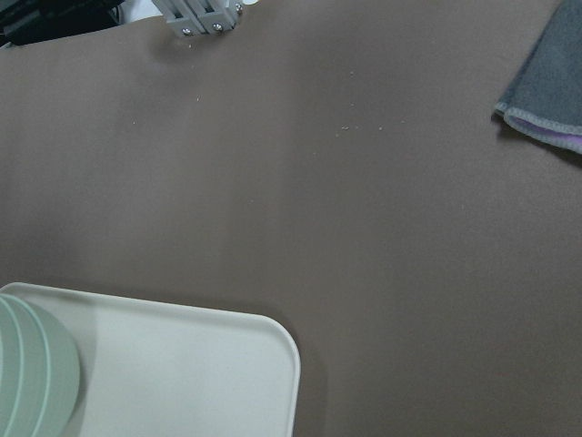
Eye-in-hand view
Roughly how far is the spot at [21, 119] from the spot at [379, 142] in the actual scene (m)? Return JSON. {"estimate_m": 0.400}
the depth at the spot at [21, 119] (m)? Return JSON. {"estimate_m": 0.466}
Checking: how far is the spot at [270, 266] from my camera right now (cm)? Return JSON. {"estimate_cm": 31.8}
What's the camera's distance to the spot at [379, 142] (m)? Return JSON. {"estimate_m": 0.317}
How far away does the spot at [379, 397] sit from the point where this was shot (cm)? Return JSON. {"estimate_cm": 26.7}
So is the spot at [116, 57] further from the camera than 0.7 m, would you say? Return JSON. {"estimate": false}
